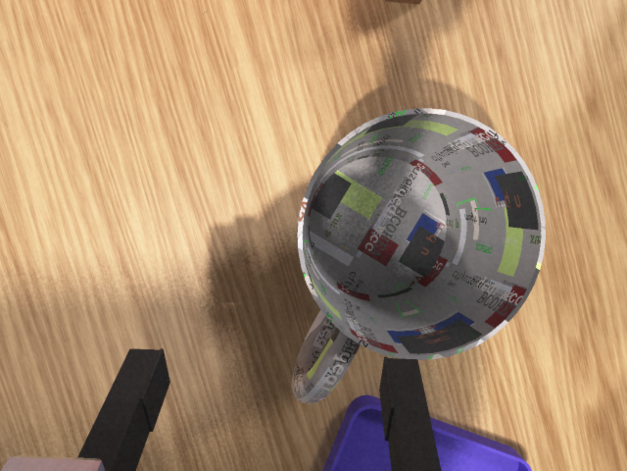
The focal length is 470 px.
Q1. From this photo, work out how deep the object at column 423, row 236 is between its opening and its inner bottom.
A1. 69 millimetres

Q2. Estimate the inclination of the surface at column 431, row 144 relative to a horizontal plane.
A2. 85°

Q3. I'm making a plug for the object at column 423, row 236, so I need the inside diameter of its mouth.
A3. 74 millimetres

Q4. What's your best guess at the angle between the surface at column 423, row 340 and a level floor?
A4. 89°

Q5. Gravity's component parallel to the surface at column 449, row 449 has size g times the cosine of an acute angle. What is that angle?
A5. 90°

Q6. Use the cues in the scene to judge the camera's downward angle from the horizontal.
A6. 85°

